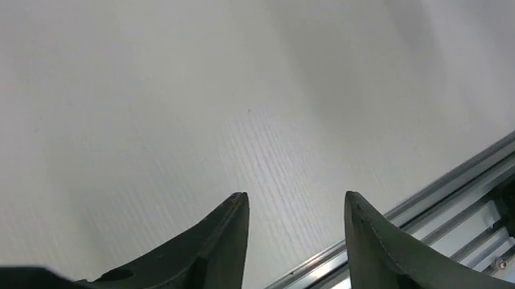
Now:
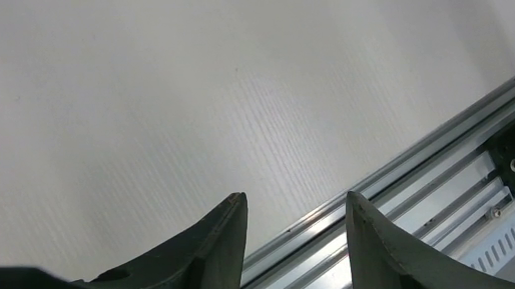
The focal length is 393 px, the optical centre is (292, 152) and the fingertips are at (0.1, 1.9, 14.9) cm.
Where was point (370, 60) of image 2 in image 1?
[379, 108]
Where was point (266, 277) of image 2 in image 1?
out of view
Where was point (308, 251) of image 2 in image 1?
out of view
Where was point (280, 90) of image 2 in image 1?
[289, 132]
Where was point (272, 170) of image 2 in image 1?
[278, 211]
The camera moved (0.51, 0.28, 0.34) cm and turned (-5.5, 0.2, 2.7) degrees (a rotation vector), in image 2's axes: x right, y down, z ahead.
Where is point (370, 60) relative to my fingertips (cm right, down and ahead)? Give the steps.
In image 1: (379, 108)
Lens distortion: small
Without the rotation = (379, 108) rotated by (5.5, -0.2, -2.7) degrees = (376, 65)
Shift in x = 376 - 370 = 6 px, too small to triangulate
Depth by eye: about 34.6 cm
Right of the camera = (x - centre x) * depth / focal length = (370 - 292) * 34.6 / 393 = 6.9 cm
Down from the camera = (y - centre y) * depth / focal length = (60 - 152) * 34.6 / 393 = -8.1 cm
Offset = (right, down, depth) - fingertips = (6.9, -8.1, 34.6) - (0.1, 1.9, 14.9) = (6.8, -10.0, 19.7) cm
Would the fingertips close on that exact spot? no
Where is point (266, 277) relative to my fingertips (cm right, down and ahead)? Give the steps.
In image 1: out of view, so can't triangulate
Depth by eye: about 29.9 cm
Right of the camera = (x - centre x) * depth / focal length = (266 - 292) * 29.9 / 393 = -2.0 cm
Down from the camera = (y - centre y) * depth / focal length = (277 - 152) * 29.9 / 393 = 9.5 cm
Offset = (right, down, depth) - fingertips = (-2.0, 9.5, 29.9) - (0.1, 1.9, 14.9) = (-2.1, 7.6, 15.0) cm
Would the fingertips close on that exact spot? no
